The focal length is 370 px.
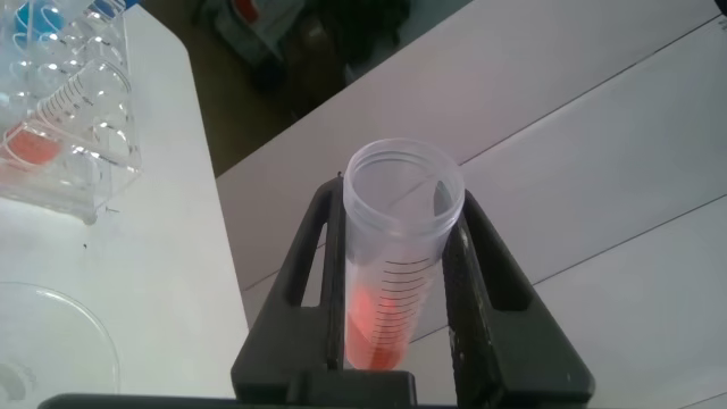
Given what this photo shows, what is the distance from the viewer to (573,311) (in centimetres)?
92.1

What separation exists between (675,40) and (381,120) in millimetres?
795

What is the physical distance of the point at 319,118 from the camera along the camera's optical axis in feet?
3.994

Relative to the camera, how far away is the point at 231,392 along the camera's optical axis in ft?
1.126

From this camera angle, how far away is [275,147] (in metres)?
1.263

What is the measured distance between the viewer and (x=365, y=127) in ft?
3.860

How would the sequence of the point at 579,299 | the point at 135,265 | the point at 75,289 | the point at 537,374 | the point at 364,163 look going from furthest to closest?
the point at 579,299 → the point at 135,265 → the point at 75,289 → the point at 364,163 → the point at 537,374

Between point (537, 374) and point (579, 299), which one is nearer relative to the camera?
point (537, 374)

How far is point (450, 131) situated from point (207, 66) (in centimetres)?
209.1

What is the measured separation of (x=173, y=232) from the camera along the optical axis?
0.385 metres

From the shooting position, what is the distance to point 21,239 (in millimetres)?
255

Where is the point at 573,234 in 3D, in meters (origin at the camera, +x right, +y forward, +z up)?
(0.605, 1.044, -0.075)

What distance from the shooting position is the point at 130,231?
337 millimetres

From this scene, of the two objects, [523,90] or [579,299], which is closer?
[579,299]

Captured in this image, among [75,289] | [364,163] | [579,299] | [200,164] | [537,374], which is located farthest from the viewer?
[579,299]

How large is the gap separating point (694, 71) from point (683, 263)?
49.4 cm

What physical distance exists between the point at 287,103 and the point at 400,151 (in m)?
3.186

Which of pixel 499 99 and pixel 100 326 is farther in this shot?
pixel 499 99

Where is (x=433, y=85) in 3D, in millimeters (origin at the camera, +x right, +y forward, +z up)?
(218, 1107, 368)

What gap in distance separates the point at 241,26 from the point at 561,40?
2540 mm

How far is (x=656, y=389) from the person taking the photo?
2.419 ft

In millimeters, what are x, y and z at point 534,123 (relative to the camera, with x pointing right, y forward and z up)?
(496, 1048, 242)

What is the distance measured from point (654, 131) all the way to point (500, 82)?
423 mm
